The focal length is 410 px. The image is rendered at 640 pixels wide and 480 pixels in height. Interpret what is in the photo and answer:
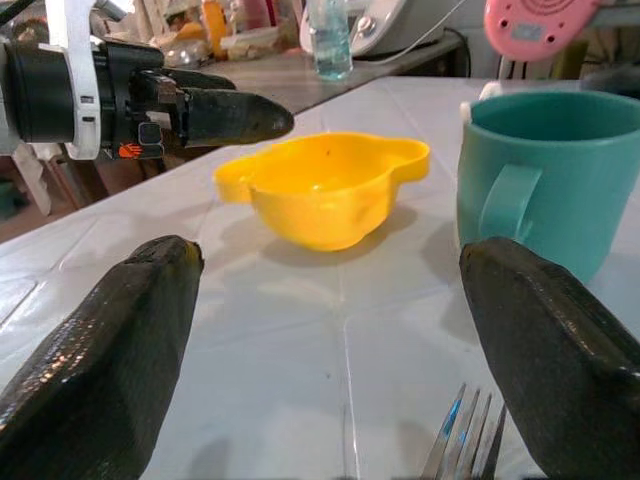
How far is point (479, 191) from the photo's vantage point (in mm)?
186

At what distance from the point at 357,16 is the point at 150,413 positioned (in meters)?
0.920

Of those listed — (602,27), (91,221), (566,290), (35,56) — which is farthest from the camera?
(602,27)

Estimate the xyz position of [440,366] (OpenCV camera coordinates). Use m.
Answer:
(0.059, 0.064, 0.191)

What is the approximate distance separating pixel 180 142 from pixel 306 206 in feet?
0.252

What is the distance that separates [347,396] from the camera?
0.185 m

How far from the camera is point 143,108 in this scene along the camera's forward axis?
0.658 feet

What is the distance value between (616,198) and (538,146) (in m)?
0.044

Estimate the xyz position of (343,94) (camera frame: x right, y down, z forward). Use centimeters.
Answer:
(4.4, -23.3, 67.6)

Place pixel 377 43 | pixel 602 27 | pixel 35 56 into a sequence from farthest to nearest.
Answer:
pixel 377 43
pixel 602 27
pixel 35 56

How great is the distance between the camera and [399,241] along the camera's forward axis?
0.929ft

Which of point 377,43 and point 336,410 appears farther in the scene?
point 377,43

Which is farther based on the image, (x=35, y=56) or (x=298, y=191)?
(x=298, y=191)

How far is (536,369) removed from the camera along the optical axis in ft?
0.224

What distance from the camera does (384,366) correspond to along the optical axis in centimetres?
19.6

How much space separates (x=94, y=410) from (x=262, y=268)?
22.3 cm

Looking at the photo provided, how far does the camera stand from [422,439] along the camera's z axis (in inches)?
6.40

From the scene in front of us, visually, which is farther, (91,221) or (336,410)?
(91,221)

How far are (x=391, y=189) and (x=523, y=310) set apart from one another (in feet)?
0.611

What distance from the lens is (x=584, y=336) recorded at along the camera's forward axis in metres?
0.059

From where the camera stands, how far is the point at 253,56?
1110 millimetres

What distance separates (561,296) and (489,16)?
575 millimetres

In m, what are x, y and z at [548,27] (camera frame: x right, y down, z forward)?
(0.292, -0.260, 0.505)
